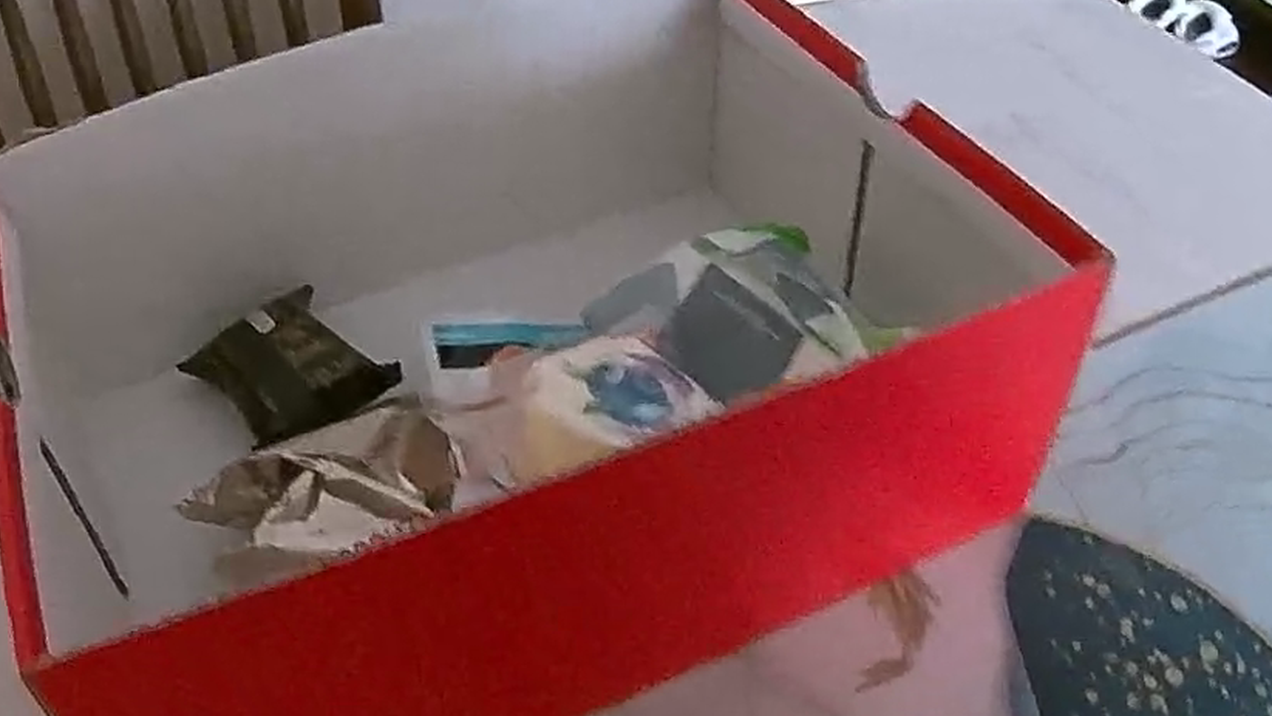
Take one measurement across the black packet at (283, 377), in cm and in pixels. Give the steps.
Physical span ≈ 4.2 cm
Opposite edges: (242, 420), (331, 329)
Apparent span = sqrt((331 - 242)^2 + (420 - 329)^2) = 127 px
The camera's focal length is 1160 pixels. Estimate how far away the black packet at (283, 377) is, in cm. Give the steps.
Distance = focal length * physical span / apparent span = 1160 * 4.2 / 127 = 38.4 cm
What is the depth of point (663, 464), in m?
0.25
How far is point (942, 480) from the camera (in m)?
0.32
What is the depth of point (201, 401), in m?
0.40
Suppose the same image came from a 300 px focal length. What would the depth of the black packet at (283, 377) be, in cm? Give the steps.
Distance = focal length * physical span / apparent span = 300 * 4.2 / 127 = 9.9 cm
